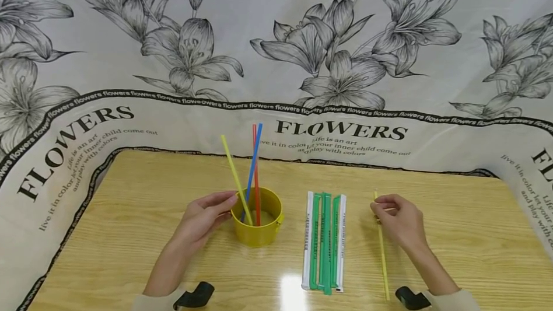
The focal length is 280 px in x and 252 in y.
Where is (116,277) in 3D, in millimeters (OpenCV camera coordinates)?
(-295, 249, 513)

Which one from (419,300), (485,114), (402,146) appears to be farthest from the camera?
(402,146)

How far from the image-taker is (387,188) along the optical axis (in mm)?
685

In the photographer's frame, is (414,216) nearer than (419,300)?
No

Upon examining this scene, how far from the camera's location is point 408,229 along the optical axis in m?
0.480

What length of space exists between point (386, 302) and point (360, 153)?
35.3cm

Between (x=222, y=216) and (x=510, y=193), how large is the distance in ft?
2.332

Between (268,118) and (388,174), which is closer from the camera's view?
(268,118)

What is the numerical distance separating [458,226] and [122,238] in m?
0.733

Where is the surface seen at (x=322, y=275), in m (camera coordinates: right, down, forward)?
(0.089, 0.259, 0.543)

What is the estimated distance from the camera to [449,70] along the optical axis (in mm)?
495

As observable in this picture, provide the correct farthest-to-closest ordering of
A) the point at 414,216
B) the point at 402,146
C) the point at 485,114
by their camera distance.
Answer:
1. the point at 402,146
2. the point at 485,114
3. the point at 414,216

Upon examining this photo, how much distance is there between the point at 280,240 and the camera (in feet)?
1.933

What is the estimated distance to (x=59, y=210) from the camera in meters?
0.548

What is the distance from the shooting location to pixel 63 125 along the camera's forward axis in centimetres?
55.3

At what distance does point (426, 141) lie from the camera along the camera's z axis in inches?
25.63

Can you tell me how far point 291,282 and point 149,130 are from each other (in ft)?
1.600

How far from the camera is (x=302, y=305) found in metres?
0.507

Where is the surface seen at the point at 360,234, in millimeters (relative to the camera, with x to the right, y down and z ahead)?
(181, 189, 605)

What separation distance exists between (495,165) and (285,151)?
53.8 centimetres

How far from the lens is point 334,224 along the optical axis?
24.30 inches

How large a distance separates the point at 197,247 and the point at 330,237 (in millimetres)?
279
